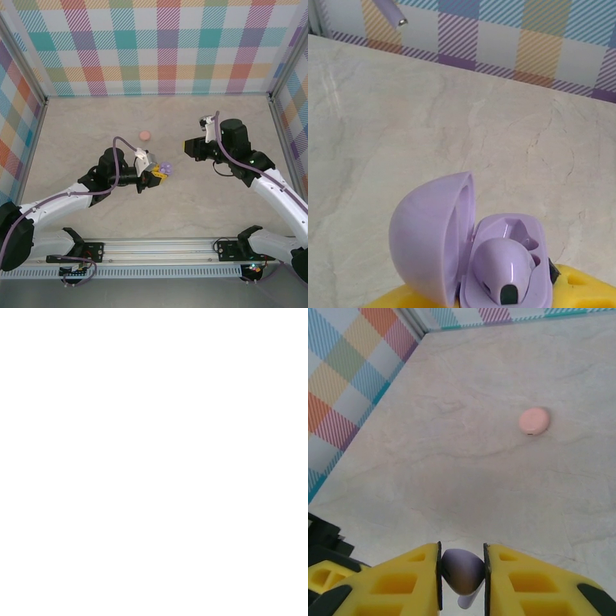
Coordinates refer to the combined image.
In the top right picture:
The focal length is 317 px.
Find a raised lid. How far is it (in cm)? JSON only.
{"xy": [431, 234], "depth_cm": 6.2}
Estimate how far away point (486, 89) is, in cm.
58.0
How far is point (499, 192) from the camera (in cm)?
39.1
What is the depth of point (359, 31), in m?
0.718
